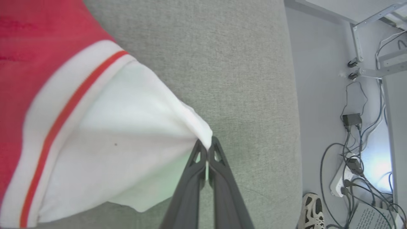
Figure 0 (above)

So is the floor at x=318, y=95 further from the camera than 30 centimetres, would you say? Yep.
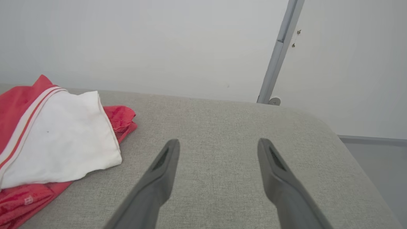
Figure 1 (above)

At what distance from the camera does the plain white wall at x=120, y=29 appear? Around 44 centimetres.
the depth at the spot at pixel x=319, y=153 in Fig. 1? Around 32 centimetres.
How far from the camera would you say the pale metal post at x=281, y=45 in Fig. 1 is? Around 51 centimetres.
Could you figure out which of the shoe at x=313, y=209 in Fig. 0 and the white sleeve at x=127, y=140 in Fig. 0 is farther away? The shoe.
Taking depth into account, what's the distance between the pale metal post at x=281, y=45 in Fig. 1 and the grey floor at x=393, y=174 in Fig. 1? Around 73 centimetres.
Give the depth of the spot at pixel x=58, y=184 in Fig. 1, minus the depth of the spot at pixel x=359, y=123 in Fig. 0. -52 centimetres.
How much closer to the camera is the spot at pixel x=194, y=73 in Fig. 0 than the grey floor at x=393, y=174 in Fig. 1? 58 centimetres.
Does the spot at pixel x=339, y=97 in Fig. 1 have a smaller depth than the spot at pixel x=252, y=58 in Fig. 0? Nope.
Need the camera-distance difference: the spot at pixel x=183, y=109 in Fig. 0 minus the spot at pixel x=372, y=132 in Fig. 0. Around -68 centimetres.
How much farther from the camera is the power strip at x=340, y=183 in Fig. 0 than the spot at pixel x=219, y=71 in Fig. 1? 12 centimetres.
